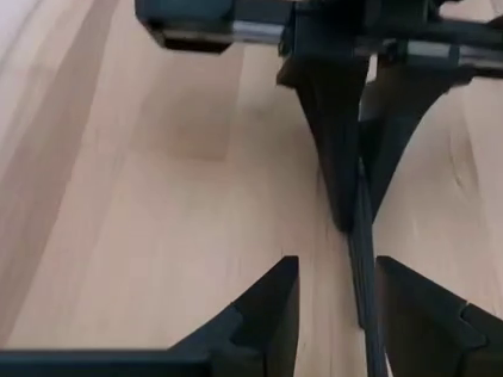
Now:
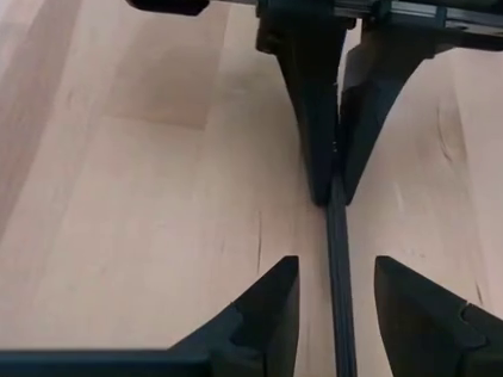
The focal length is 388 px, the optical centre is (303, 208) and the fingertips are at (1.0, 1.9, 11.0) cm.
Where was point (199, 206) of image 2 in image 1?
[225, 231]
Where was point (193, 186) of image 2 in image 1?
[218, 213]
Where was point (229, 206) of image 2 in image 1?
[253, 232]
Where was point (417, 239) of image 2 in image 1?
[434, 263]
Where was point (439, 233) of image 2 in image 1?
[454, 256]
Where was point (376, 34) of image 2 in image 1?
[392, 69]
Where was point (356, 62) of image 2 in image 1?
[374, 95]
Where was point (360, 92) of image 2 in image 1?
[380, 122]
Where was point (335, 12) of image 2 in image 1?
[356, 52]
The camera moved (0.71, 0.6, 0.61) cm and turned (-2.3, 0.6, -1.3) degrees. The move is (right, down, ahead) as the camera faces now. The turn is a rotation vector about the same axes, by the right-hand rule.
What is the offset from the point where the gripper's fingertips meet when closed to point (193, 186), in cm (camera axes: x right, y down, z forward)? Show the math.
Same point in image 1: (218, 213)
Lens distortion: small
With the camera's turn undone = (218, 213) rotated by (2.3, -0.6, 1.3) degrees = (214, 195)
Parallax in x = 214 - 193 = 21 px
Pixels from centre = 214 - 303 = -89 px
Depth = (focal length * move right - pixels from centre * move ahead) / parallax = (388 * 0.71 - (-89) * 0.61) / 21 = (275.48 - (-54.29)) / 21 = 329.77 / 21 = 15.7 cm
Right of the camera = (x - centre x) * depth / focal length = (193 - 303) * 15.7 / 388 = -4.5 cm
Down from the camera = (y - centre y) * depth / focal length = (186 - 208) * 15.7 / 388 = -0.9 cm
From the fingertips = (right, down, depth) - fingertips = (-4.5, -0.9, 15.7) - (1.0, 1.9, 11.0) = (-5.5, -2.8, 4.7) cm
Between the fingers? no
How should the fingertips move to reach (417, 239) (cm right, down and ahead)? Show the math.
Same point in image 1: (434, 263)
Lens distortion: small
With the camera's turn undone = (434, 263) rotated by (2.3, -0.6, 1.3) degrees = (428, 250)
Parallax in x = 428 - 417 = 11 px
Pixels from centre = 428 - 303 = 125 px
Depth = (focal length * move right - pixels from centre * move ahead) / parallax = (388 * 0.71 - 125 * 0.61) / 11 = (275.48 - 76.25) / 11 = 199.23 / 11 = 18.1 cm
Right of the camera = (x - centre x) * depth / focal length = (417 - 303) * 18.1 / 388 = 5.3 cm
Down from the camera = (y - centre y) * depth / focal length = (239 - 208) * 18.1 / 388 = 1.4 cm
From the fingertips = (right, down, depth) - fingertips = (5.3, 1.4, 18.1) - (1.0, 1.9, 11.0) = (4.3, -0.5, 7.1) cm
Between the fingers? no
